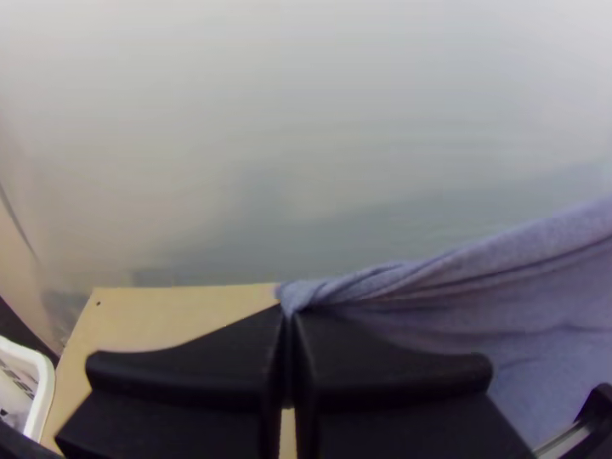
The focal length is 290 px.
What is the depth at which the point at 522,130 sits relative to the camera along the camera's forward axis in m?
0.32

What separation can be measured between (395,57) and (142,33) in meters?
0.30

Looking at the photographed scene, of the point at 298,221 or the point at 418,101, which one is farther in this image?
the point at 298,221

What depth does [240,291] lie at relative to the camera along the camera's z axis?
294 millimetres

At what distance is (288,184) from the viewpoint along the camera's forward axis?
0.38 m

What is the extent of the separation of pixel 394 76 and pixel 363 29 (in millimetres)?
65

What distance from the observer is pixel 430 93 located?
0.992 feet

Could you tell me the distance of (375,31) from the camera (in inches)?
10.34

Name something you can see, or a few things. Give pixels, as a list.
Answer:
- t-shirt [580, 340]

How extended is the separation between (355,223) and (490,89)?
26.8 centimetres

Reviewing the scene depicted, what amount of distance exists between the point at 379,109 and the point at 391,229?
177 mm

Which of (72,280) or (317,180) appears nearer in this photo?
(317,180)

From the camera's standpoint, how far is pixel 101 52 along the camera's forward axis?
0.26 m

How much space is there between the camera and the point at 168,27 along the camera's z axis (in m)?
0.25

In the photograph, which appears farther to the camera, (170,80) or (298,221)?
(298,221)

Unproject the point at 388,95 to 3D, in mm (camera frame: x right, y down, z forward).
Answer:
(98, -155, 308)

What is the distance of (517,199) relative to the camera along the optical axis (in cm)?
38.2

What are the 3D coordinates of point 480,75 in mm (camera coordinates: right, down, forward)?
(220, -191, 280)
